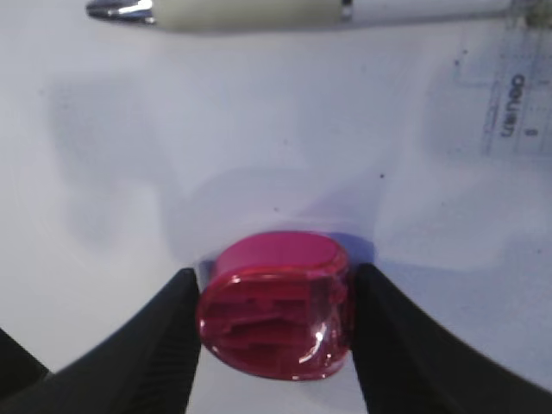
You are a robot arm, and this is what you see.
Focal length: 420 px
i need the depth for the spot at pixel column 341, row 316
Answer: 0.106 m.
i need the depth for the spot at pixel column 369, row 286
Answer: 0.102 m.
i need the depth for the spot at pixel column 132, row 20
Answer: 0.092 m.
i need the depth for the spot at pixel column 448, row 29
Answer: 0.091 m.
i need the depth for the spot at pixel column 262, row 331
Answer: 0.107 m.
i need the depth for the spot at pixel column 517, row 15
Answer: 0.084 m.
